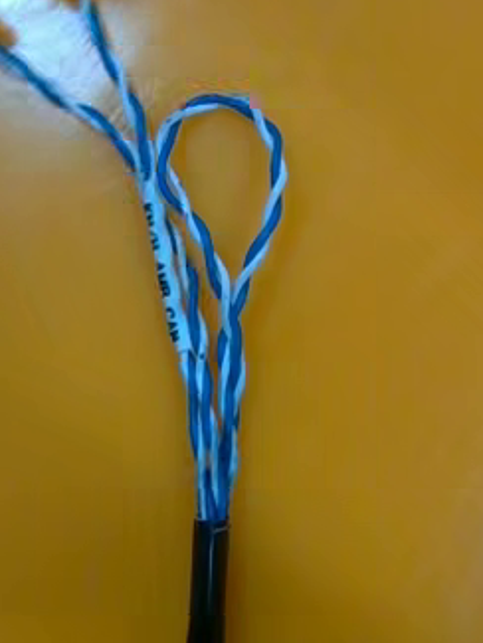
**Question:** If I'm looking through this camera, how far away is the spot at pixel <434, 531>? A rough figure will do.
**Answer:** 4 inches

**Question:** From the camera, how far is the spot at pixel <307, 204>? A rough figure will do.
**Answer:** 4 inches

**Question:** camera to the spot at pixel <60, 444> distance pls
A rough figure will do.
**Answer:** 4 inches

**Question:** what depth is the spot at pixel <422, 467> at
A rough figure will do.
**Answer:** 4 inches

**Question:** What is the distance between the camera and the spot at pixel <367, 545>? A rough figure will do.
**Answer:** 4 inches

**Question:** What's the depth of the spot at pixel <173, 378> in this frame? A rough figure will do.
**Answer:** 4 inches

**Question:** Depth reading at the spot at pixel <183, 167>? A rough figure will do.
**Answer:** 4 inches

